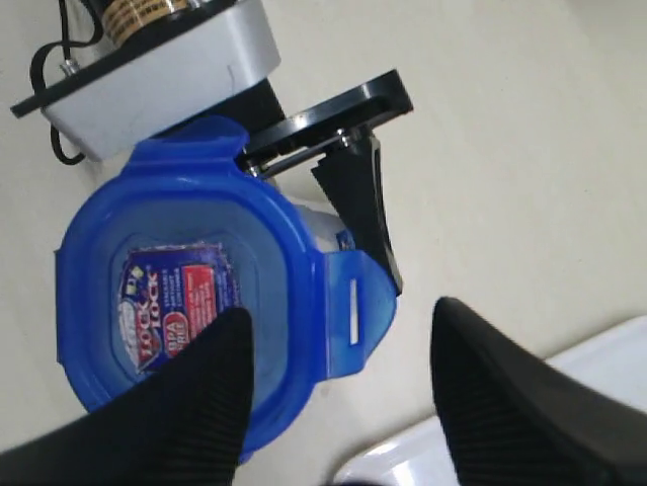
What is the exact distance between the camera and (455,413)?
0.341ft

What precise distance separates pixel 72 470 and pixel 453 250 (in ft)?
1.077

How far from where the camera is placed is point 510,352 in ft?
0.294

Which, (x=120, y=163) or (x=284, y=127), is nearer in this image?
(x=284, y=127)

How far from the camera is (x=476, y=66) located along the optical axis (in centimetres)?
38.7

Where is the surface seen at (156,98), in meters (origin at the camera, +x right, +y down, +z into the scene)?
(-0.050, -0.044, 0.150)

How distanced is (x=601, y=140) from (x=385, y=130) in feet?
0.570

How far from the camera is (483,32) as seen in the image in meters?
0.392

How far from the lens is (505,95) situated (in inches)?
15.19

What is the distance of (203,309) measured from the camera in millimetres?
146

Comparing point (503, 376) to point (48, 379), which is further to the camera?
point (48, 379)

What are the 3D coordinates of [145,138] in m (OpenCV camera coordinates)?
(-0.056, -0.033, 0.156)

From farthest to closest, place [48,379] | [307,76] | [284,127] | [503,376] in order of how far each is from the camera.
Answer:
1. [307,76]
2. [48,379]
3. [284,127]
4. [503,376]

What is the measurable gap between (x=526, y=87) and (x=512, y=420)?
0.372 m

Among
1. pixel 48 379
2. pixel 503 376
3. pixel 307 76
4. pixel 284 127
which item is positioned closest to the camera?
pixel 503 376

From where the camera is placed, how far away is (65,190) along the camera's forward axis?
1.070 ft

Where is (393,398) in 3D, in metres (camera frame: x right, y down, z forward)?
(0.046, 0.103, 0.337)

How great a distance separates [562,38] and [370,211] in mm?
324

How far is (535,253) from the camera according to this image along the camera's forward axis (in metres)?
0.368

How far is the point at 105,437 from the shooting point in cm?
6.3

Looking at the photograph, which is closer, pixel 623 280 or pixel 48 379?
pixel 48 379

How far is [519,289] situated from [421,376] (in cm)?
9.6

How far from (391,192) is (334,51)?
0.380ft
